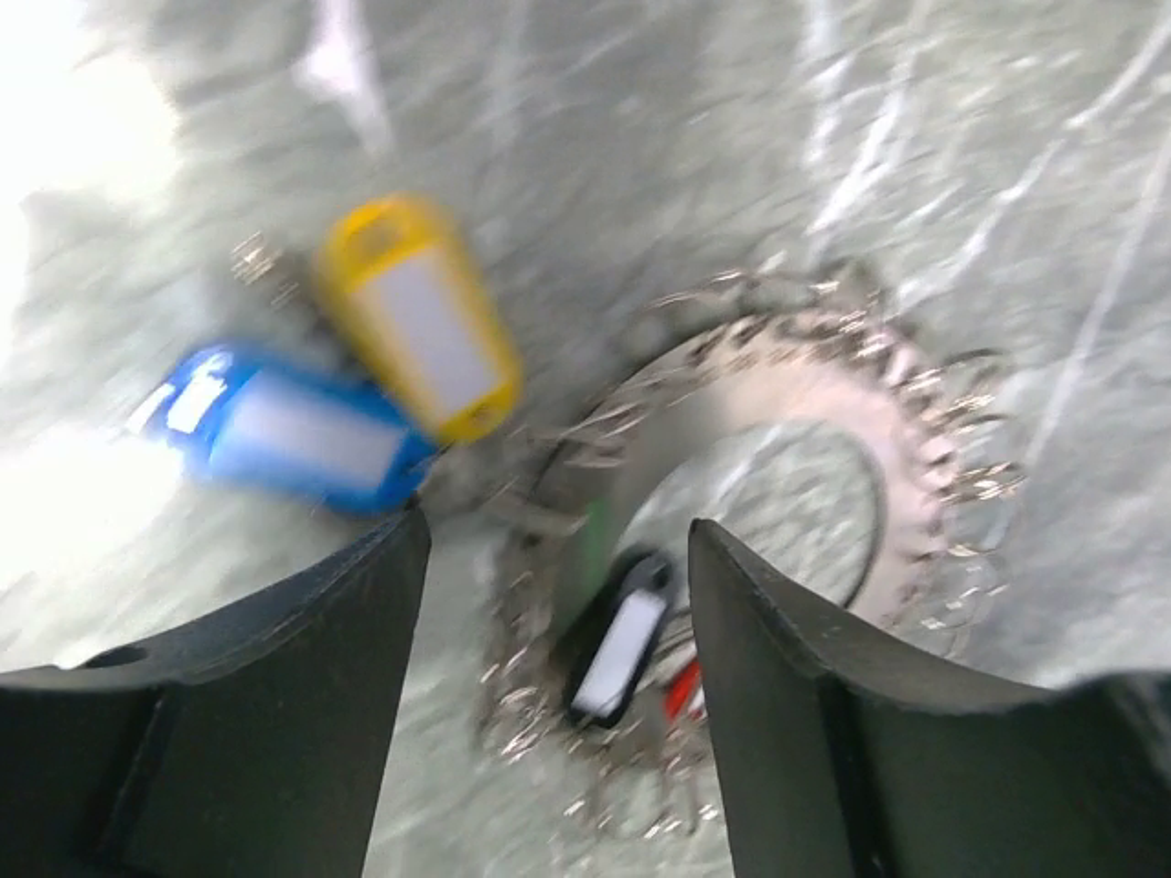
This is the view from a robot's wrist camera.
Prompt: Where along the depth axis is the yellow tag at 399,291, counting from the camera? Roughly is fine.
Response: 13 centimetres

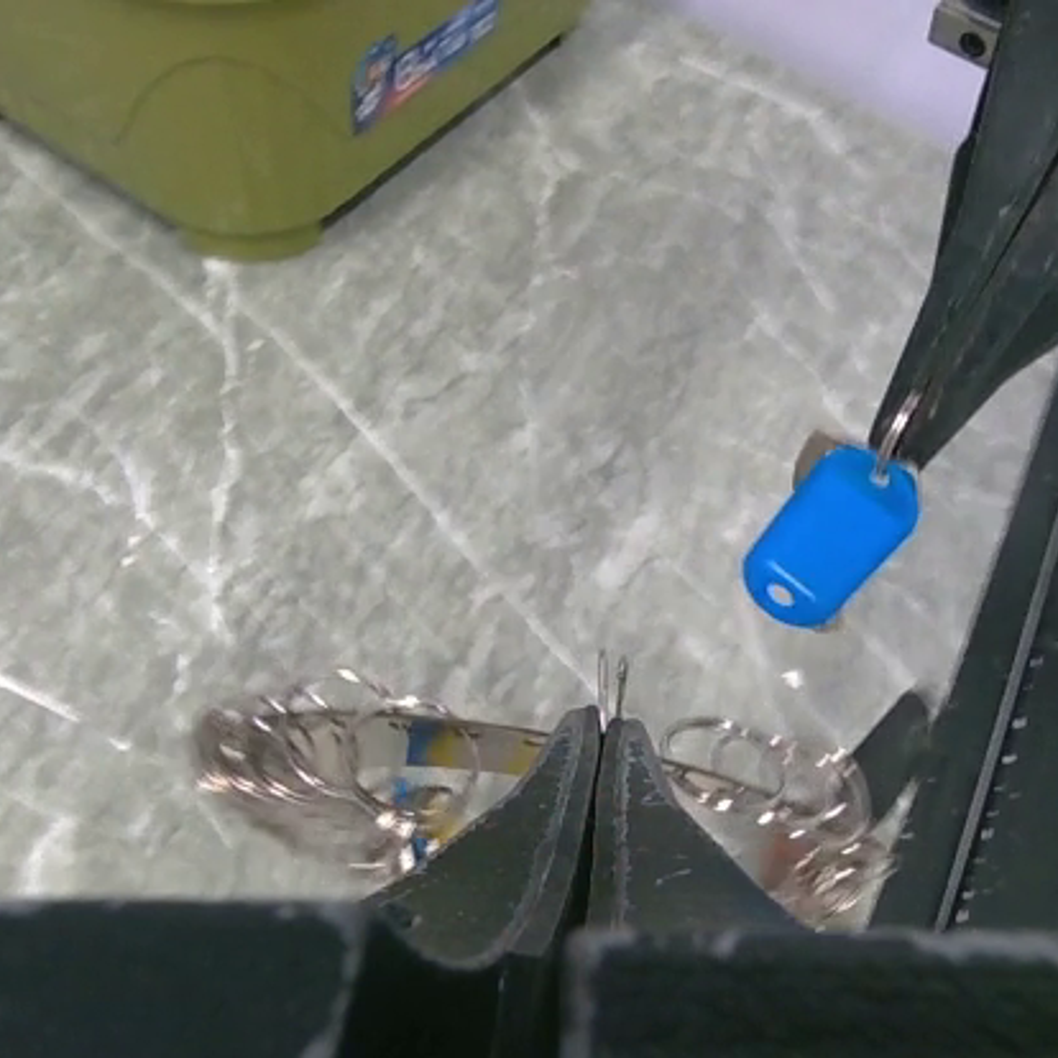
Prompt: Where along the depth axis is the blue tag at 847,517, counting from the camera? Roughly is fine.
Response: 18 centimetres

